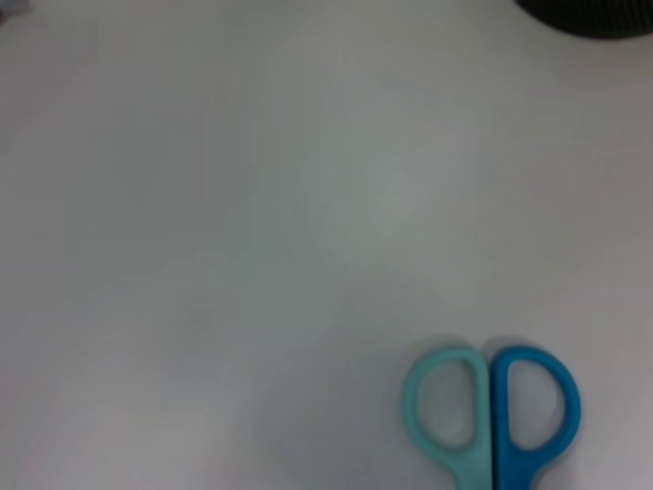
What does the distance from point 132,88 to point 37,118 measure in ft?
0.107

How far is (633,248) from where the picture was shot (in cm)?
19.2

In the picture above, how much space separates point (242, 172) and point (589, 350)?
12.1 centimetres

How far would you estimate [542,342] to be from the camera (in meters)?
0.189

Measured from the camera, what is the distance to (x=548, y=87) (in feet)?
0.659

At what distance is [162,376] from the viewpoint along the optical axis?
191 mm

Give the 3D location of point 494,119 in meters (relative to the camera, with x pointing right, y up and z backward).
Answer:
(0.052, 0.041, -0.200)

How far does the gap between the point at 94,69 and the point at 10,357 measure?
9.6 centimetres

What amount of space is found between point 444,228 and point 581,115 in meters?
0.057

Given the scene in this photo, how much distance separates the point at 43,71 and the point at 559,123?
170 millimetres

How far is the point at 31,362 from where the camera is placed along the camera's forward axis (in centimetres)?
19.3

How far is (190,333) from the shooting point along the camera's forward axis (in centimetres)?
19.2

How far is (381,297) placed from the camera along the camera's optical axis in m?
0.192

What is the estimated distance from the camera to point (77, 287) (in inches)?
7.70

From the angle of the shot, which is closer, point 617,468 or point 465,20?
point 617,468

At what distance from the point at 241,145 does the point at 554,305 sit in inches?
4.36

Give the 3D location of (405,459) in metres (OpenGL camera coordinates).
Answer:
(0.022, -0.063, -0.185)

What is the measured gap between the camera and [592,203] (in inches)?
7.66

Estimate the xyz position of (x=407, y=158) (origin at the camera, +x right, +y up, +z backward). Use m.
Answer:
(0.024, 0.028, -0.199)
